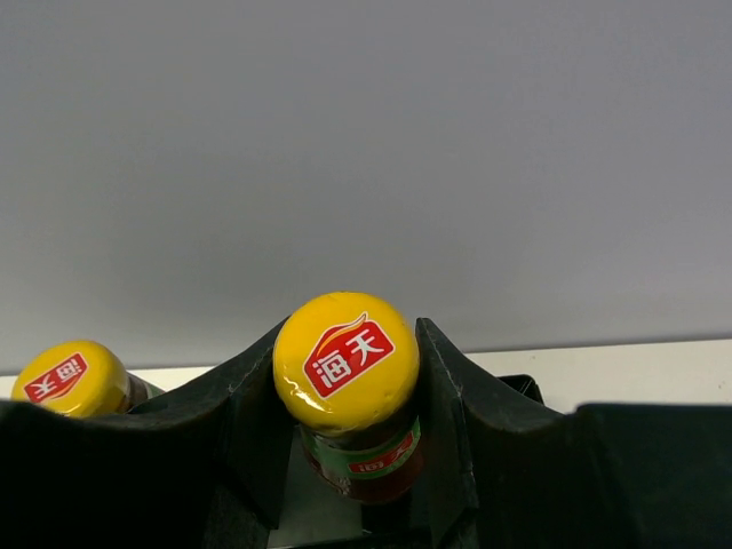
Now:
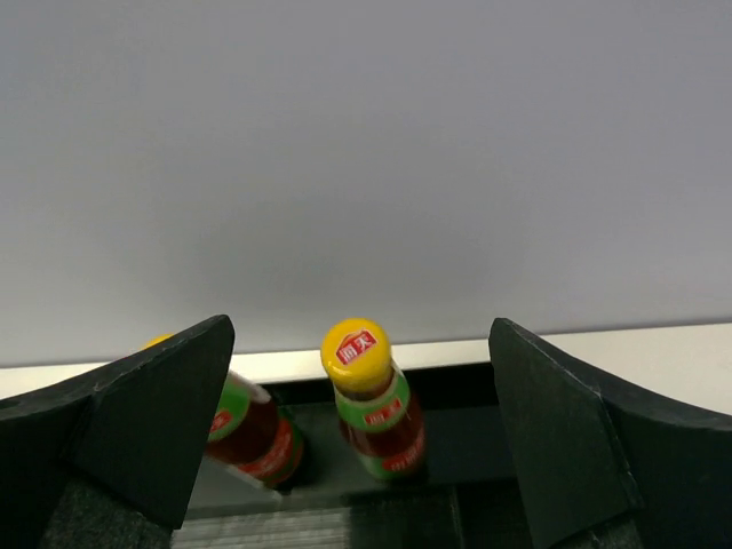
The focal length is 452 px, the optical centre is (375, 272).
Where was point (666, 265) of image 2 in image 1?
[682, 272]
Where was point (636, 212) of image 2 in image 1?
[666, 206]
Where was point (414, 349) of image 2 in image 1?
hidden
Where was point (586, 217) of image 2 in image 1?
[609, 210]
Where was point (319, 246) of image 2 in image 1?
[287, 232]
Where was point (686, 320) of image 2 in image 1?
[687, 335]
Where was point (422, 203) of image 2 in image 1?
[422, 180]
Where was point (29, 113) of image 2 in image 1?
out of view
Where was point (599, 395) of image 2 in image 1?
on the gripper
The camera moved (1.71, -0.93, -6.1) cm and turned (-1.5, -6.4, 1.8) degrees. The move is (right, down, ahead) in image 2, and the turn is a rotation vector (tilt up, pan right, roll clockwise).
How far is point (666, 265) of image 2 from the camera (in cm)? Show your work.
In image 1: (682, 272)
Lens distortion: small
Corrected for the turn = (682, 272) rotated by (1.5, 6.4, -1.8) degrees = (762, 248)
Parallax in x = 762 - 666 = 96 px
Pixels from centre = 762 - 375 = 387 px
Depth = (focal length * move right - pixels from centre * move ahead) / parallax = (452 * 1.71 - 387 * (-6.1)) / 96 = (772.92 - (-2360.7)) / 96 = 3133.62 / 96 = 32.6 cm
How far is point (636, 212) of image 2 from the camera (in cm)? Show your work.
In image 1: (666, 206)
Lens distortion: small
Corrected for the turn = (666, 206) rotated by (1.5, 6.4, -1.8) degrees = (742, 177)
Parallax in x = 742 - 636 = 106 px
Pixels from centre = 742 - 375 = 367 px
Depth = (focal length * move right - pixels from centre * move ahead) / parallax = (452 * 1.71 - 367 * (-6.1)) / 106 = (772.92 - (-2238.7)) / 106 = 3011.62 / 106 = 28.4 cm
